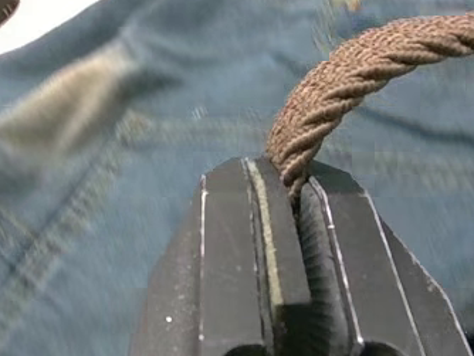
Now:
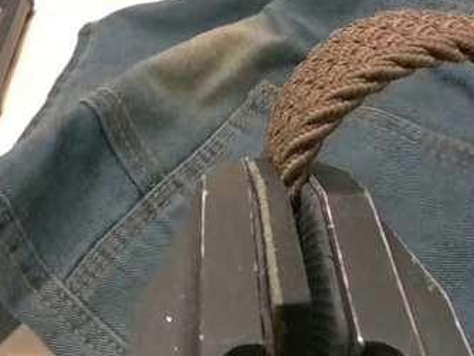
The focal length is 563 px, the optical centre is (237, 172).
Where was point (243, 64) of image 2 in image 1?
[102, 101]
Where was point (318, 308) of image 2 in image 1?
on the gripper
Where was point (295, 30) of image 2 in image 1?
[153, 53]
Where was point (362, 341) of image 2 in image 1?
on the gripper
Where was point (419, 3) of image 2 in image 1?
out of view
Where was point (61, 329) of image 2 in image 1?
out of view
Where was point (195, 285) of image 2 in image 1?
on the gripper
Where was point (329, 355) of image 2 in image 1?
on the gripper
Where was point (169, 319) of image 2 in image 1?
on the gripper
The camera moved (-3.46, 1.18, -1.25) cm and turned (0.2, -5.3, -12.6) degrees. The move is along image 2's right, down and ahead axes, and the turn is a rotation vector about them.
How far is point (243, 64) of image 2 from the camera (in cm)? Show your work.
Same point in image 1: (102, 101)
Lens distortion: small
Corrected for the turn = (102, 101) rotated by (-0.2, 5.3, 12.6) degrees = (174, 82)
Parallax in x = 174 - 243 = -69 px
Pixels from centre = 174 - 237 = -63 px
Depth = (focal length × move right - pixels from centre × move ahead) / parallax = (563 × (-3.46) - (-63) × (-1.25)) / (-69) = (-1947.98 - 78.75) / (-69) = -2026.73 / (-69) = 29.4 cm
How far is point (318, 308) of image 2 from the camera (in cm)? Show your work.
Same point in image 1: it moves with the camera, so can't triangulate
Depth ≈ 6.6 cm
